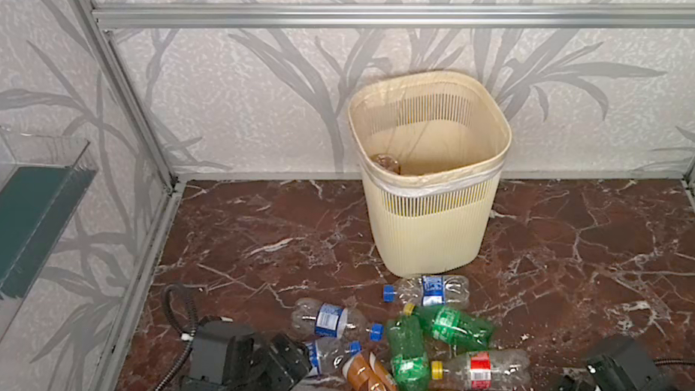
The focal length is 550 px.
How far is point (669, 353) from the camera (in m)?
0.968
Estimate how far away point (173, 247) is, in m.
1.128
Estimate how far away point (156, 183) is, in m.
1.249
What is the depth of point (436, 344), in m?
0.974
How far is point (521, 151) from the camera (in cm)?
124.2
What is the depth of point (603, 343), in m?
0.662
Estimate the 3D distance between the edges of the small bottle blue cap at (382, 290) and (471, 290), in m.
0.165
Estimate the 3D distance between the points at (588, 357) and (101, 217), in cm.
89.7
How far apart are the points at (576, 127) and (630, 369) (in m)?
0.709
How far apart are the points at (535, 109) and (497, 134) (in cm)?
27.3
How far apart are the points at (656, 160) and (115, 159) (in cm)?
116.1
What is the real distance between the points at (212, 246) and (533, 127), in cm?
71.9
